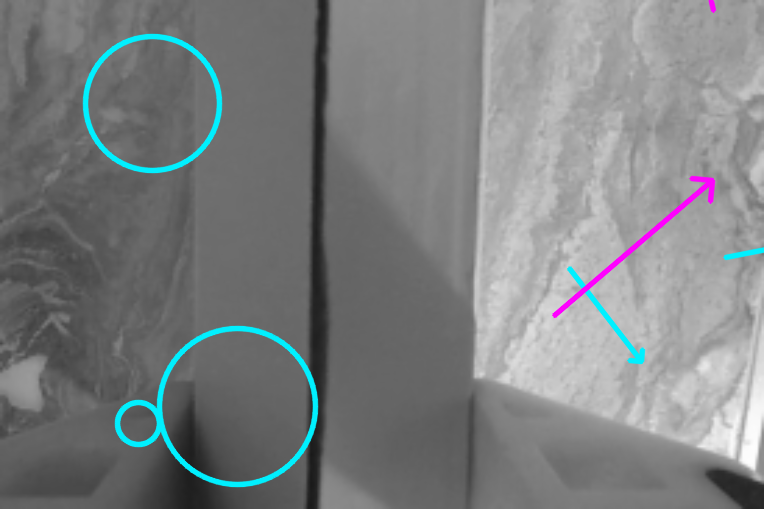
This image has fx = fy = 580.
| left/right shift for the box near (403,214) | Right: 1.0 cm |
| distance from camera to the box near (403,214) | 7.9 cm |
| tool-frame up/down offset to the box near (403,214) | Up: 3.6 cm |
